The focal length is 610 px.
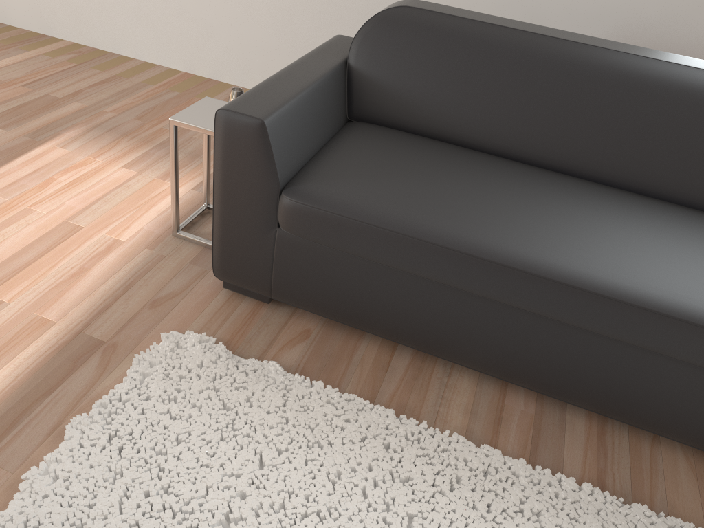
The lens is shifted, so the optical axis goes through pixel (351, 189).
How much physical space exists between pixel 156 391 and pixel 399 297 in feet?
2.27

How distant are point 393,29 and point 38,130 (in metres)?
1.72

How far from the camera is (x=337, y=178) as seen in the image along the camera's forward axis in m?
1.75

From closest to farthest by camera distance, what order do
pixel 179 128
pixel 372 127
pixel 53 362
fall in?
pixel 53 362
pixel 372 127
pixel 179 128

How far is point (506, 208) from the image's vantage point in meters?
1.72

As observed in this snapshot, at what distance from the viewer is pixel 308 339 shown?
1.84 m

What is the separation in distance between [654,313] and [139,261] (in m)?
1.57

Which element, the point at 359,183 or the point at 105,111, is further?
the point at 105,111

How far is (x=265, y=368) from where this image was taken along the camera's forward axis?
1.69 meters

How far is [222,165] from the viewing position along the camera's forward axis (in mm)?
1716

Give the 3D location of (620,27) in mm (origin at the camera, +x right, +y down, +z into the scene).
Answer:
(1192, -720, 2688)

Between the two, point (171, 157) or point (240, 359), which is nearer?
point (240, 359)

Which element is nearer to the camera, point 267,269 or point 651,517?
point 651,517

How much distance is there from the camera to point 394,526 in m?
1.34

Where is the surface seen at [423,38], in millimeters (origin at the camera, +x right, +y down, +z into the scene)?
(242, -512, 2061)

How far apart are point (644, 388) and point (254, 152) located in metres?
1.20

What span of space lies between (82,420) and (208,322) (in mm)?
462

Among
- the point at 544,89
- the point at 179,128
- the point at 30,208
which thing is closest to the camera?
the point at 544,89

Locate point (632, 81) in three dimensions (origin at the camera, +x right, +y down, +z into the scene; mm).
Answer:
(882, -338, 1901)

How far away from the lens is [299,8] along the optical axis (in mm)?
3165

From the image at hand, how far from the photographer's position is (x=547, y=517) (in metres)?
1.40

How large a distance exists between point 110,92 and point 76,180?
0.92 metres

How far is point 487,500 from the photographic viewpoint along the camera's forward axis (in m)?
1.42
